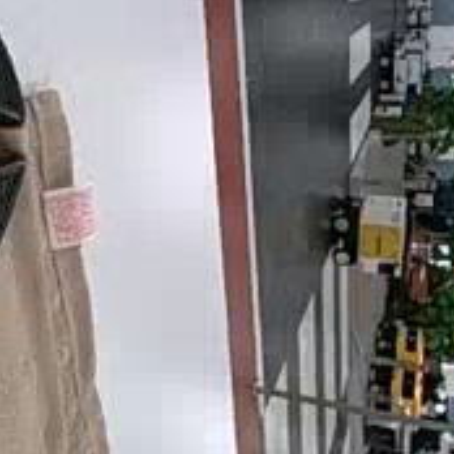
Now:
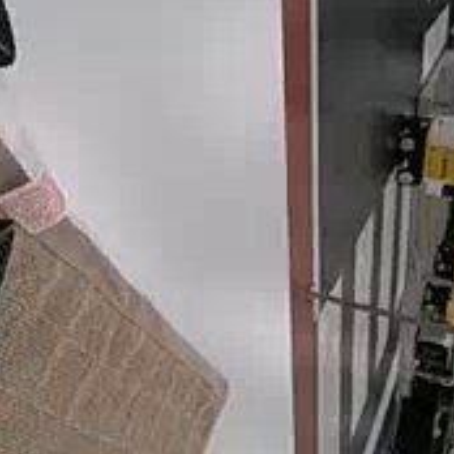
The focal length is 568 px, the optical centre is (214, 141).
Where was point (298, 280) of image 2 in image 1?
[241, 377]
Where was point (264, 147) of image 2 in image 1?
[201, 298]
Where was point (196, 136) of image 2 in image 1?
[126, 310]
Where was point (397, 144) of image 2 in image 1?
[332, 225]
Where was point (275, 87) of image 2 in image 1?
[209, 232]
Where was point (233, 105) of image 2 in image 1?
[165, 264]
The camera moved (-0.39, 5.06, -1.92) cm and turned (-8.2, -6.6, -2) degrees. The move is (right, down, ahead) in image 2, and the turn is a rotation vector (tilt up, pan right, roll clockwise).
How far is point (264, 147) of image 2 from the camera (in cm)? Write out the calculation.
In image 1: (201, 298)
Lens distortion: small
With the camera's turn undone = (201, 298) rotated by (8.2, 6.6, 2) degrees = (262, 214)
Shift in y = 214 − 147 = 67 px
Pixels from centre = 214 − 141 = 73 px
Depth = (focal length × move down − pixels from centre × move ahead) ÷ shift = (568 × 5.06 − 73 × (-1.92)) ÷ 67 = (2874.08 − (-140.16)) ÷ 67 = 3014.24 ÷ 67 = 45.0 cm
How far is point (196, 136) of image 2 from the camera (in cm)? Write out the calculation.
In image 1: (126, 310)
Lens distortion: small
With the camera's turn undone = (126, 310) rotated by (8.2, 6.6, 2) degrees = (190, 221)
Shift in y = 221 − 136 = 85 px
Pixels from centre = 221 − 141 = 80 px
Depth = (focal length × move down − pixels from centre × move ahead) ÷ shift = (568 × 5.06 − 80 × (-1.92)) ÷ 85 = (2874.08 − (-153.6)) ÷ 85 = 3027.68 ÷ 85 = 35.6 cm
